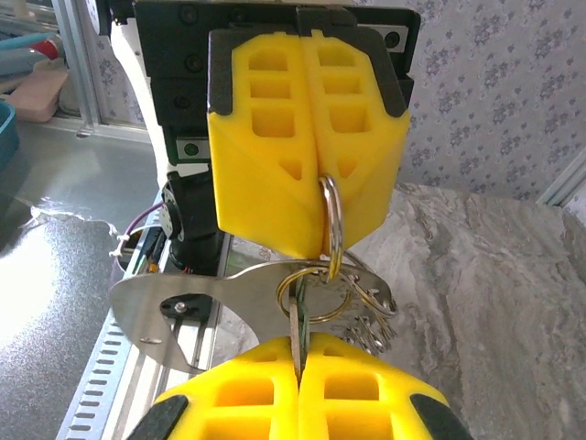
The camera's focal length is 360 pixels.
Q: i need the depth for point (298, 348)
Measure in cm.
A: The camera is 8.1cm from point (298, 348).
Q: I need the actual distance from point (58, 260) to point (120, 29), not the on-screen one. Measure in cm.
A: About 29.7cm.
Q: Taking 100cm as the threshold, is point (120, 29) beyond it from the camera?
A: no
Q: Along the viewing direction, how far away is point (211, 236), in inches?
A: Depth: 16.8in.
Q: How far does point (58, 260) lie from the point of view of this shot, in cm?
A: Estimated at 46.4cm.
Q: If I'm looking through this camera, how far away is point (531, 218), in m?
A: Roughly 0.737m from the viewpoint.
